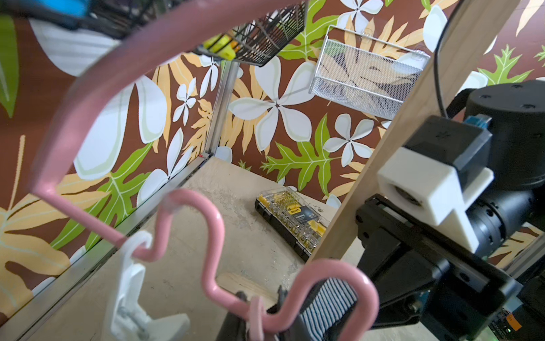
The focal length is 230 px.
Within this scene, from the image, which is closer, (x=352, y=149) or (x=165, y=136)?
(x=165, y=136)

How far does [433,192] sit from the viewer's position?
0.111m

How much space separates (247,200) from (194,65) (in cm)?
28.7

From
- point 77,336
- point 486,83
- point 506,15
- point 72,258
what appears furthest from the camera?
point 486,83

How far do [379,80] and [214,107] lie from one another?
452 mm

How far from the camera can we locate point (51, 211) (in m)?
0.226

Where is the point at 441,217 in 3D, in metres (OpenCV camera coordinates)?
(0.088, 0.023, 0.121)

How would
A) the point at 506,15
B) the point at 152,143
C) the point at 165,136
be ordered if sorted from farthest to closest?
the point at 165,136 > the point at 152,143 > the point at 506,15

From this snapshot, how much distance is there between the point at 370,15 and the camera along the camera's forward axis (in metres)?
0.560

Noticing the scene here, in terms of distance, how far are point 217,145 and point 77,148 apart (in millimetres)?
642

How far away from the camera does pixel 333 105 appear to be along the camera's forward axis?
2.115 ft

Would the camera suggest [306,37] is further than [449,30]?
Yes

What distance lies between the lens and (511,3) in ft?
0.556

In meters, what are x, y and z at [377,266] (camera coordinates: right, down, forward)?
(0.075, 0.065, 0.164)

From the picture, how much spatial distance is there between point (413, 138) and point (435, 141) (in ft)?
0.034

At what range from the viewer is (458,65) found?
0.187 metres

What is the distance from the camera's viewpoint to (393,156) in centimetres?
13.2

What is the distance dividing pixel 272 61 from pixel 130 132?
433 mm

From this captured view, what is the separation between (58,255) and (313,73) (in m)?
0.618

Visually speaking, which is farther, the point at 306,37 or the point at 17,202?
the point at 306,37

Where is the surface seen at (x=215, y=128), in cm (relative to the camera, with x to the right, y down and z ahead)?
(-17.4, -11.9, 68.3)

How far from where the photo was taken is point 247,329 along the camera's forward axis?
0.068 meters

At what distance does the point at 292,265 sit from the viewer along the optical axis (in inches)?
16.05
